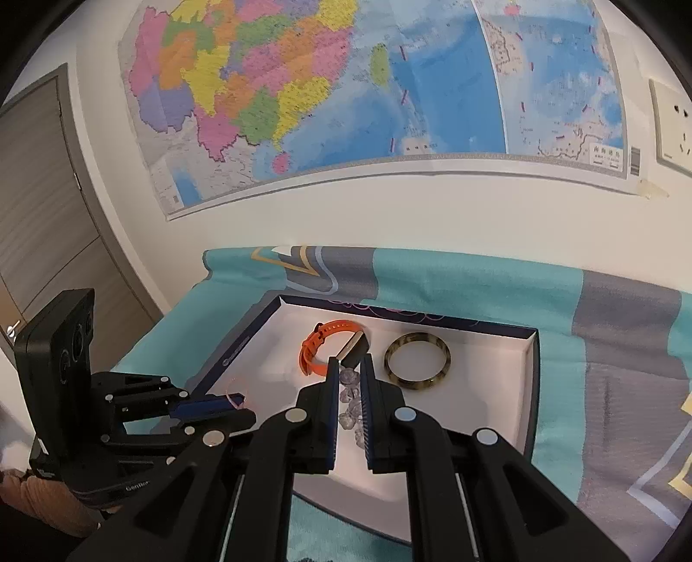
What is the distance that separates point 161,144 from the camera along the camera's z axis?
409 millimetres

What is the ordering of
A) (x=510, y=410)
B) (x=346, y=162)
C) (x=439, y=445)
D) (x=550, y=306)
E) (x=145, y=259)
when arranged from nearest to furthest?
(x=439, y=445) → (x=510, y=410) → (x=550, y=306) → (x=346, y=162) → (x=145, y=259)

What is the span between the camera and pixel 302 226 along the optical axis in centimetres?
37.9

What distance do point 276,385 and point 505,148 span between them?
32.5 centimetres

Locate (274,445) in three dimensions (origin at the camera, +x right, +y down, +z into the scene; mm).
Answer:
(-20, 41, 64)

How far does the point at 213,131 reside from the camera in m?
0.330

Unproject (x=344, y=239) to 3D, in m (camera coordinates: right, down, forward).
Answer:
(-0.004, -0.081, 0.355)

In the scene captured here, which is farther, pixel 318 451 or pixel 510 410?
pixel 510 410

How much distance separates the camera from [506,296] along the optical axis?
0.253 m

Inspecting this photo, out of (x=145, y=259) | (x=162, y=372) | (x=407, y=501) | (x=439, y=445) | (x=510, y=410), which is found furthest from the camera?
(x=145, y=259)

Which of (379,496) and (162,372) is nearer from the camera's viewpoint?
(379,496)

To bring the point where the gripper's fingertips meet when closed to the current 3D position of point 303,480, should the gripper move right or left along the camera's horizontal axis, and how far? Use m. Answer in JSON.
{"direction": "left", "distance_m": 0.035}

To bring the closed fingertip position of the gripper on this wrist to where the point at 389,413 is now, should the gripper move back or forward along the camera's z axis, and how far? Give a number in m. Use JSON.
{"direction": "back", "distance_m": 0.048}

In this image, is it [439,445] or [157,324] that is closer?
[439,445]

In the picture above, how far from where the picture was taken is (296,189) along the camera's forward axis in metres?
0.339

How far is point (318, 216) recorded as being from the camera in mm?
351

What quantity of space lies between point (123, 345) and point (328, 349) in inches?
56.03

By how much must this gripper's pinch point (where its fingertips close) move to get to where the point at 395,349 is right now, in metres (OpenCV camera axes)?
(0.045, 0.012, 0.121)

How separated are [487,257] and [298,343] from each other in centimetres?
23.3

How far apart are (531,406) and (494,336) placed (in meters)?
0.077

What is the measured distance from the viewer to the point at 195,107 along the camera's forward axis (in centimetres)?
30.6

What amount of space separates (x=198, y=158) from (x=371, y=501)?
21.89 inches

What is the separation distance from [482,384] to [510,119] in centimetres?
23.8

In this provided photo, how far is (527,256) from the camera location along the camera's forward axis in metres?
0.236

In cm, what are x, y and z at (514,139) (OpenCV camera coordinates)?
(15.2, -14.5, 17.3)

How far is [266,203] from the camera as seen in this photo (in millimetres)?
382

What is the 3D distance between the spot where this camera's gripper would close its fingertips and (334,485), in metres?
0.110
